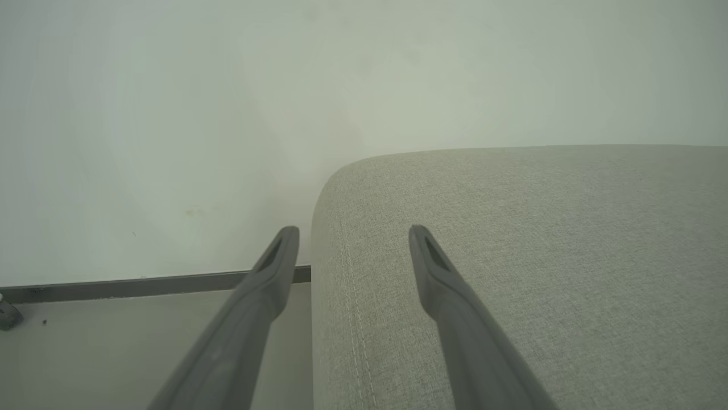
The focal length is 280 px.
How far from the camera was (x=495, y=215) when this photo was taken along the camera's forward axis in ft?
0.837

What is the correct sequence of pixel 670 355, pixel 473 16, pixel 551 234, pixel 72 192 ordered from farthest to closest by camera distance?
pixel 72 192
pixel 473 16
pixel 551 234
pixel 670 355

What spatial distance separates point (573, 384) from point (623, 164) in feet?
1.124

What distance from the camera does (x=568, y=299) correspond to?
176 millimetres

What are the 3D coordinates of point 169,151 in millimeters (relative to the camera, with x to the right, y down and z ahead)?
(-327, -122, 453)

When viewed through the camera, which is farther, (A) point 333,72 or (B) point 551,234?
(A) point 333,72

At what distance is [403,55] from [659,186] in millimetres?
365

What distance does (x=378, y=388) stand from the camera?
0.160m

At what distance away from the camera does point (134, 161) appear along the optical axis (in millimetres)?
453

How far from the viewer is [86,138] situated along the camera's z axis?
0.423 m

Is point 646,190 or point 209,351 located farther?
point 646,190

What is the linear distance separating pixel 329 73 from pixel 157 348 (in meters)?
0.584

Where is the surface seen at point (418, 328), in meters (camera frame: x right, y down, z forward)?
(0.034, 0.066, 0.177)

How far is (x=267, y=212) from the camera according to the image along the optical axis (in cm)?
54.0

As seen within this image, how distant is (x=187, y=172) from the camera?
47.6cm

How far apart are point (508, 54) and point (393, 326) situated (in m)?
0.469

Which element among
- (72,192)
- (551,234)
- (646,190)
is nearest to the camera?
(551,234)

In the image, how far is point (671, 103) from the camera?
50.6 centimetres

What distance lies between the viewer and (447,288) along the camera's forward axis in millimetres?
79

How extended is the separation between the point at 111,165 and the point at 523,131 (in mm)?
729

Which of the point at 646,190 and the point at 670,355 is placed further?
the point at 646,190

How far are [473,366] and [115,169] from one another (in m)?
0.613

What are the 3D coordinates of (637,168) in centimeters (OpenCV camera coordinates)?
(33.9, -7.0, 33.3)
